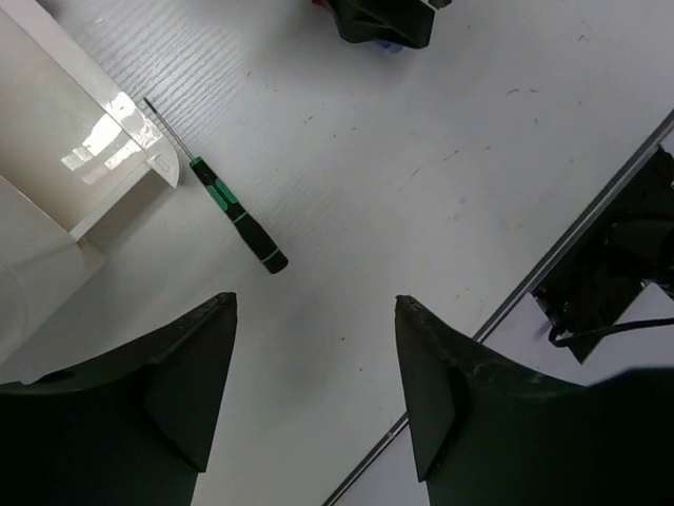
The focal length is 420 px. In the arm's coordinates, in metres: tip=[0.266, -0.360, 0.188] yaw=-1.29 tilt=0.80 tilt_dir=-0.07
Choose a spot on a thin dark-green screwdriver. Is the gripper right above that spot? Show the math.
Thin dark-green screwdriver: pixel (251, 231)
Going straight down, the gripper lands at: (248, 249)
Offset right in the picture ≈ 0.002 m
Offset up in the picture ≈ 0.014 m
Picture right, in the arm's axes = (cos(yaw), sin(yaw)) = (cos(-1.29), sin(-1.29)) = (0.277, -0.961)
Picture up, in the arm's axes = (-sin(yaw), cos(yaw)) = (0.961, 0.277)
Move = offset right × picture right + offset up × picture up = 0.002 × (0.277, -0.961) + 0.014 × (0.961, 0.277) = (0.014, 0.002) m
Goal = tip + move = (0.266, -0.360) + (0.014, 0.002) = (0.280, -0.358) m
Length of the move = √(0.014² + 0.002²) = 0.014 m
Lined up (within 0.02 m)? 0.014 < 0.02, so yes
